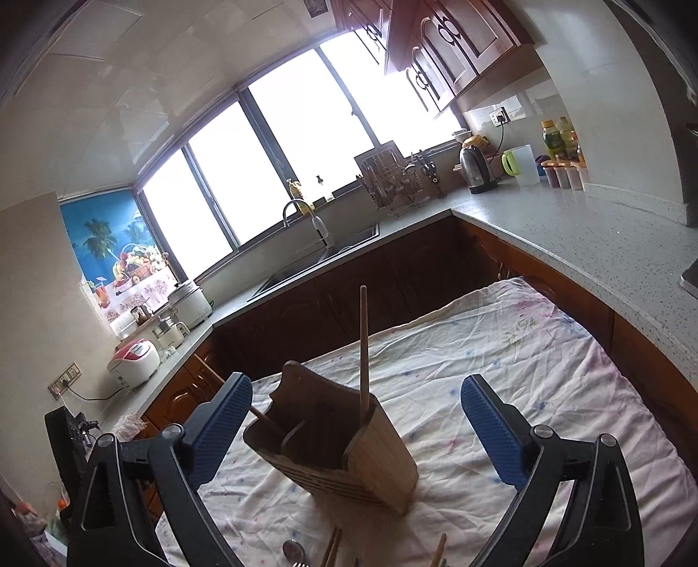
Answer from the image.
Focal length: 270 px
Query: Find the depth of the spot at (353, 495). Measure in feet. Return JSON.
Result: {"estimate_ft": 0.7}
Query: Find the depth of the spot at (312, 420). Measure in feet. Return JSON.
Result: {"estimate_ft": 0.8}
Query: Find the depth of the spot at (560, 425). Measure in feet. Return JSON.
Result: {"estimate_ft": 0.7}
